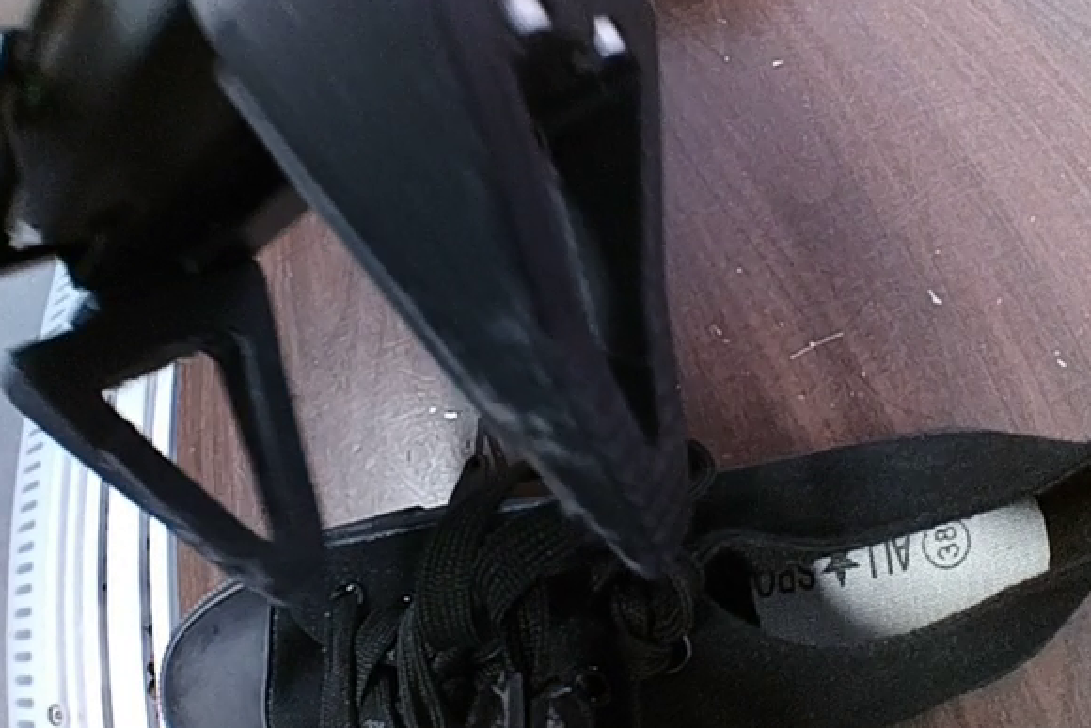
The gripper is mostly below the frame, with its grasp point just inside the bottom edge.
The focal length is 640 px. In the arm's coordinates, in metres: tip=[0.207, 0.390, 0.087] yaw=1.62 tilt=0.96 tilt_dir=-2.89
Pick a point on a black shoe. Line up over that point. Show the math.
Black shoe: at (962, 580)
Going straight down, the gripper lands at: (607, 695)
Offset right in the picture ~ 0.093 m
Offset up in the picture ~ 0.014 m
Picture right, in the arm's axes = (cos(yaw), sin(yaw)) = (cos(1.62), sin(1.62)) = (-0.049, 0.999)
Picture up, in the arm's axes = (-sin(yaw), cos(yaw)) = (-0.999, -0.049)
Move = offset right * picture right + offset up * picture up = 0.093 * (-0.049, 0.999) + 0.014 * (-0.999, -0.049) = (-0.019, 0.092) m
New position = tip + move = (0.207, 0.390) + (-0.019, 0.092) = (0.188, 0.482) m
Length of the move = sqrt((-0.019)**2 + 0.092**2) = 0.094 m
Lined up before the move (within 0.02 m)? 0.094 >= 0.02, so no
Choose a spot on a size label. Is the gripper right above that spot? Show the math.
Size label: at (894, 585)
Going straight down, the gripper lands at: (607, 695)
Offset right in the picture ~ 0.076 m
Offset up in the picture ~ 0.017 m
Picture right, in the arm's axes = (cos(yaw), sin(yaw)) = (cos(1.62), sin(1.62)) = (-0.049, 0.999)
Picture up, in the arm's axes = (-sin(yaw), cos(yaw)) = (-0.999, -0.049)
Move = offset right * picture right + offset up * picture up = 0.076 * (-0.049, 0.999) + 0.017 * (-0.999, -0.049) = (-0.021, 0.075) m
New position = tip + move = (0.207, 0.390) + (-0.021, 0.075) = (0.186, 0.465) m
Length of the move = sqrt((-0.021)**2 + 0.075**2) = 0.078 m
Lined up (within 0.02 m)? 0.078 >= 0.02, so no
